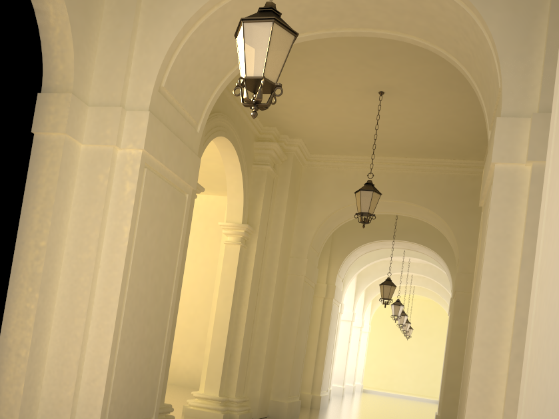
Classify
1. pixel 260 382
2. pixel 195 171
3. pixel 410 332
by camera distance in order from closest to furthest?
pixel 195 171 < pixel 260 382 < pixel 410 332

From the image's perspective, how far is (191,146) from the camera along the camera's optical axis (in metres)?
7.74

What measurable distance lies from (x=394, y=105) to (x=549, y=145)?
31.7ft

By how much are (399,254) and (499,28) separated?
18.4 m

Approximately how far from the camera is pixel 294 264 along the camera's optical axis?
47.7 ft

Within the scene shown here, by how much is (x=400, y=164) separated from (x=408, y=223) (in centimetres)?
460

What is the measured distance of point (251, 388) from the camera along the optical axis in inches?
512

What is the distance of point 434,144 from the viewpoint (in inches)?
526

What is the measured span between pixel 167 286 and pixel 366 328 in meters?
28.6

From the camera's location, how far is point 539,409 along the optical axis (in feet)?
5.72

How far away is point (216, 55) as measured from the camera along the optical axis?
297 inches

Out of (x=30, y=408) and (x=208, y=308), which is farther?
(x=208, y=308)

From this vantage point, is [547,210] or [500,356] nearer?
[547,210]

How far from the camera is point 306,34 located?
7866mm

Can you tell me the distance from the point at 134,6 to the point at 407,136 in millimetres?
7678

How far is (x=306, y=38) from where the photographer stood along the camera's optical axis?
25.9 feet

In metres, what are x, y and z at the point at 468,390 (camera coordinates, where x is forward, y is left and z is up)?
(5.04, -1.68, -1.59)

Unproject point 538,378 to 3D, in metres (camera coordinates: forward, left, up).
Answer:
(1.84, -0.83, -0.54)

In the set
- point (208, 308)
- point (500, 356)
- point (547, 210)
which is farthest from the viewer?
point (208, 308)

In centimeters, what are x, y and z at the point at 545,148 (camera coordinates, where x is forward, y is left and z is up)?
(533, -230, 51)

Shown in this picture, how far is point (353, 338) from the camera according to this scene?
30.7m

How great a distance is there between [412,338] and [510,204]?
35.2m

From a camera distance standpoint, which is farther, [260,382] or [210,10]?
[260,382]
